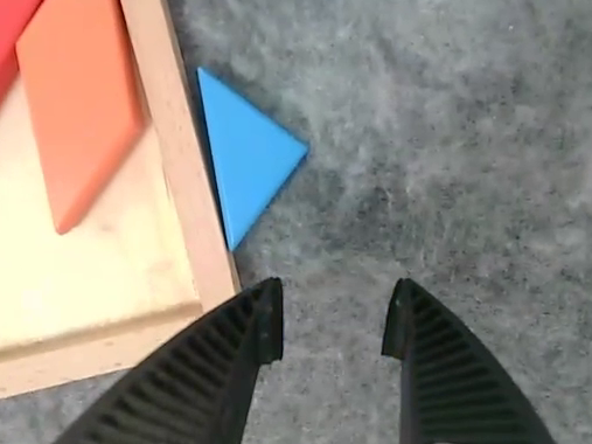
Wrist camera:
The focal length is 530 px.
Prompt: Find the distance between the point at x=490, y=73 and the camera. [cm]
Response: 14.5

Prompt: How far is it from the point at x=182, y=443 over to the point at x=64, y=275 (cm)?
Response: 8.4

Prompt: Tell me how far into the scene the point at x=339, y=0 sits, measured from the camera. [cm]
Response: 14.1

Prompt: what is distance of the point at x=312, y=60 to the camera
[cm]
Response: 14.3

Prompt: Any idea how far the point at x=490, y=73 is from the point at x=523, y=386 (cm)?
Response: 9.2

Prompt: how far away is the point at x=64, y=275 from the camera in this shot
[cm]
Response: 14.9

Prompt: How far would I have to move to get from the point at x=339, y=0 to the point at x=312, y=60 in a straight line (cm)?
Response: 1.7

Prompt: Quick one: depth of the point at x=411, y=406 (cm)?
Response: 9.0

